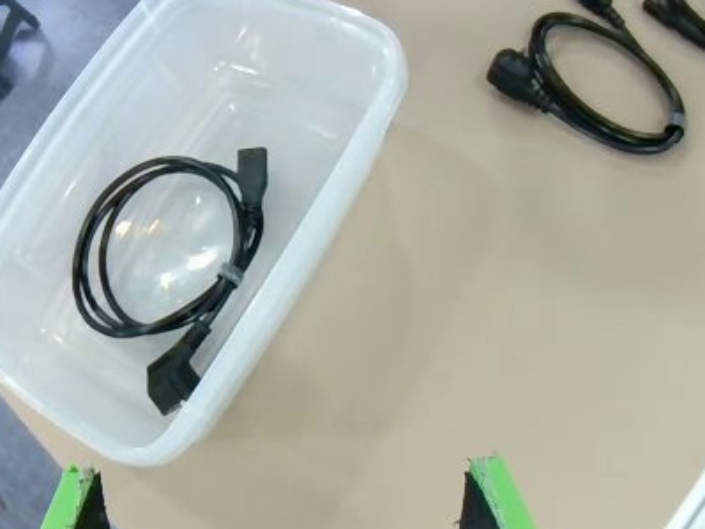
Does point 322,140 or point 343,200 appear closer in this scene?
point 343,200

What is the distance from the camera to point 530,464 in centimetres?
43.1

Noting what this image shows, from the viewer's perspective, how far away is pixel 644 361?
447 millimetres

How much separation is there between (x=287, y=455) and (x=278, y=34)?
0.316 metres

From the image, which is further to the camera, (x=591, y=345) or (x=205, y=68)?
(x=205, y=68)

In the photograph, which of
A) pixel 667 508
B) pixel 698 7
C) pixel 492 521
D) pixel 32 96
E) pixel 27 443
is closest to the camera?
pixel 492 521

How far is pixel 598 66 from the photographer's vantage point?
1.732 ft

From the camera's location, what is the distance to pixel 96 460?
45.2 cm

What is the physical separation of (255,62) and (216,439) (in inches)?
12.05

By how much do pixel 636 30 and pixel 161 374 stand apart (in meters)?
0.511

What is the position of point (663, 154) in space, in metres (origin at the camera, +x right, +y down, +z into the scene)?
(0.265, -0.095, 0.497)

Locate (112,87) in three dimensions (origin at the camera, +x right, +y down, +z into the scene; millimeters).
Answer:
(-178, -137, 449)

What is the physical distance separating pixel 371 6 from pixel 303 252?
303 mm

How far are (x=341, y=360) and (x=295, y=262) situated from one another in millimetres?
116

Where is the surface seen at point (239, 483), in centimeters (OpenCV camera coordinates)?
(-8.1, 15.9, 44.1)

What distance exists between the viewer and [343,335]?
471mm

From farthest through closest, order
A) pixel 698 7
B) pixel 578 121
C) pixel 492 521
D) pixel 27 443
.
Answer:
1. pixel 27 443
2. pixel 698 7
3. pixel 578 121
4. pixel 492 521

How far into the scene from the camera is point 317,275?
1.598 ft

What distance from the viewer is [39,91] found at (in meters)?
1.694

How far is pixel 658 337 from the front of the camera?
452mm

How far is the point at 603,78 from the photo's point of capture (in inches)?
20.60

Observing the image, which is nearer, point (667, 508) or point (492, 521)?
point (492, 521)

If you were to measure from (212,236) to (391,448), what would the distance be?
8.31 inches
